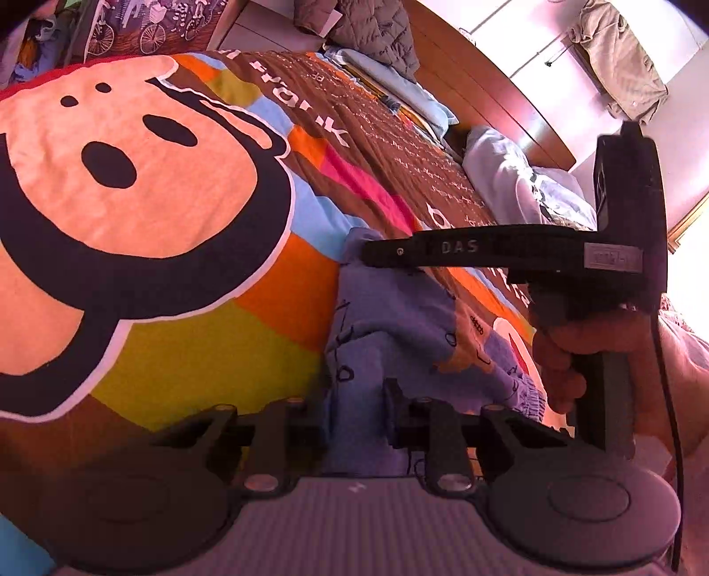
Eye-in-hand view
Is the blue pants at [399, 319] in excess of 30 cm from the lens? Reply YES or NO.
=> NO
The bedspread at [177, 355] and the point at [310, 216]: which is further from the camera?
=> the point at [310, 216]
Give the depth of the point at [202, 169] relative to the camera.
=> 18.9 cm
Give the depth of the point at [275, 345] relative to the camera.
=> 16.2 cm
